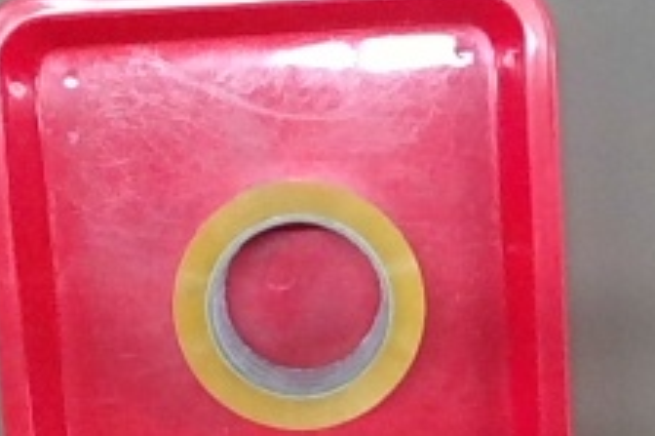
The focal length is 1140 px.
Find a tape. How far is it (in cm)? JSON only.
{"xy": [279, 396], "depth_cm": 51.0}
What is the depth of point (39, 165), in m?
0.54
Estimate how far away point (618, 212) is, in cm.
55.2
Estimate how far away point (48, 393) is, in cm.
54.5
